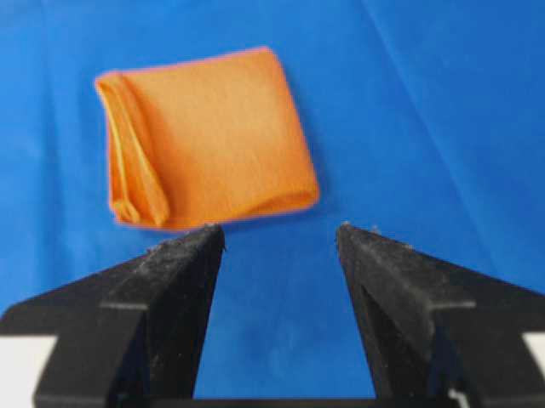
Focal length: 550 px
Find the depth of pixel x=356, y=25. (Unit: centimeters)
47.7

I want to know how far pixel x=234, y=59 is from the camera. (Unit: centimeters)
44.5

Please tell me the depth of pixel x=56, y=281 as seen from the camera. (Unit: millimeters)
361

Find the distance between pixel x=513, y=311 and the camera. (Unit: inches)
3.2

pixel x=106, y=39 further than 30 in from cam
nope

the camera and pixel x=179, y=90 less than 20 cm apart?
nope

